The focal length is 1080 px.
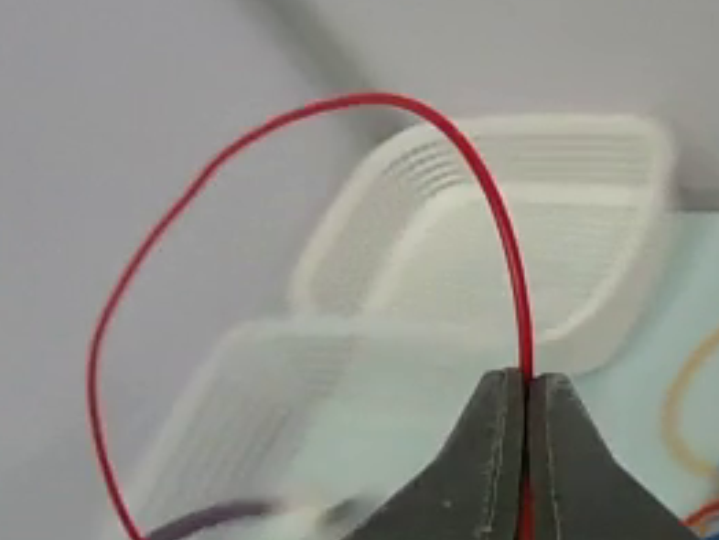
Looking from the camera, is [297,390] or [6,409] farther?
[297,390]

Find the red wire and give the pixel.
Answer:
[305,113]

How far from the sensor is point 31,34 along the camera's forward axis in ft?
2.81

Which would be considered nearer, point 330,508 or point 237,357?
point 330,508

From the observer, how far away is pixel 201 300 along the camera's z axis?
38.62 inches

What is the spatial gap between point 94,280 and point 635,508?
2.799 feet

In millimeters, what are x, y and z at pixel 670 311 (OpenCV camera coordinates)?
(251, 33, 842)

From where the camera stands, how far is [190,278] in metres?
0.97

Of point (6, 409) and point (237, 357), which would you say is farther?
point (237, 357)

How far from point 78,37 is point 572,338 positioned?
17.78 inches

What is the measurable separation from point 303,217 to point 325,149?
0.236 feet

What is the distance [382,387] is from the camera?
0.94 meters

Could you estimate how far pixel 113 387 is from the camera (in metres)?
0.93

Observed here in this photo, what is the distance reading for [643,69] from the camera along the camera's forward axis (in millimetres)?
829

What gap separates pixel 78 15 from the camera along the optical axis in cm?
88.2

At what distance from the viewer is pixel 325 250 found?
1040mm

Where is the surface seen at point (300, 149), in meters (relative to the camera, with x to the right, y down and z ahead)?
(-0.053, -0.115, 1.045)

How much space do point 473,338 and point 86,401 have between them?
323 millimetres
